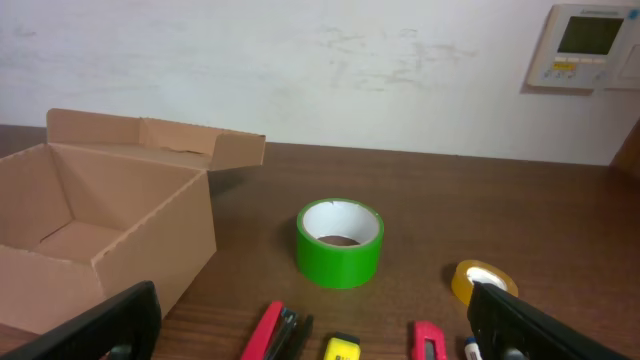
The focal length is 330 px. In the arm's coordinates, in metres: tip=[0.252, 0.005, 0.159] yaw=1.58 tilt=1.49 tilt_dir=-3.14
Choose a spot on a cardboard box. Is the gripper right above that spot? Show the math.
Cardboard box: pixel (131, 230)
Where the gripper would land: below the image
Error right in the image ~ -0.125 m
Error up in the image ~ 0.109 m
Image right, in the arm's axes = (cos(yaw), sin(yaw)) = (cos(1.58), sin(1.58)) = (-0.009, 1.000)
Image up, in the arm's axes = (-sin(yaw), cos(yaw)) = (-1.000, -0.009)
Move = error right * image right + error up * image up = -0.125 * (-0.009, 1.000) + 0.109 * (-1.000, -0.009) = (-0.108, -0.126) m
Goal = tip + move = (0.252, 0.005) + (-0.108, -0.126) = (0.144, -0.121) m
Length of the move = sqrt((-0.108)**2 + (-0.126)**2) = 0.166 m
Lined up (within 0.02 m)? 0.166 >= 0.02, so no
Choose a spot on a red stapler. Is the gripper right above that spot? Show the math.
Red stapler: pixel (275, 335)
Where the gripper would land: below the image
Error right in the image ~ -0.025 m
Error up in the image ~ 0.095 m
Image right, in the arm's axes = (cos(yaw), sin(yaw)) = (cos(1.58), sin(1.58)) = (-0.009, 1.000)
Image up, in the arm's axes = (-sin(yaw), cos(yaw)) = (-1.000, -0.009)
Move = error right * image right + error up * image up = -0.025 * (-0.009, 1.000) + 0.095 * (-1.000, -0.009) = (-0.095, -0.026) m
Goal = tip + move = (0.252, 0.005) + (-0.095, -0.026) = (0.157, -0.021) m
Length of the move = sqrt((-0.095)**2 + (-0.026)**2) = 0.098 m
Lined up (within 0.02 m)? 0.098 >= 0.02, so no
